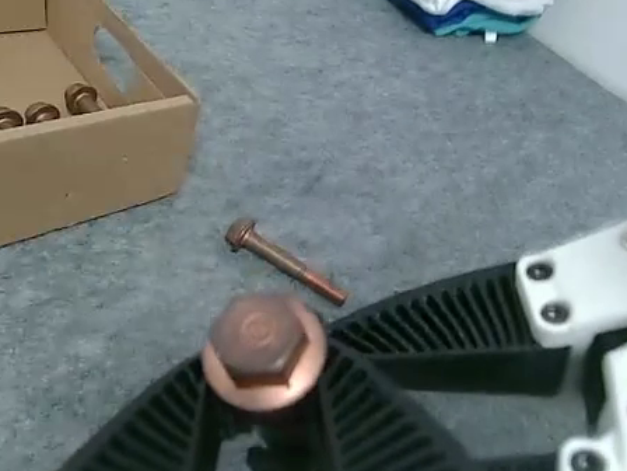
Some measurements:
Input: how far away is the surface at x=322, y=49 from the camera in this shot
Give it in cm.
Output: about 55.2 centimetres
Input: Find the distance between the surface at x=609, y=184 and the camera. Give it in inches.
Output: about 20.9 inches
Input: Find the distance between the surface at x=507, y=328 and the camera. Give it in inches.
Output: about 5.4 inches
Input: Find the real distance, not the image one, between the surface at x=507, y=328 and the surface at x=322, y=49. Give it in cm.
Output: about 45.5 centimetres
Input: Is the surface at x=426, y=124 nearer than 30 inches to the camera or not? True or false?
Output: true
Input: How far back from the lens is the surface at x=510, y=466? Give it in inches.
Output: about 4.6 inches
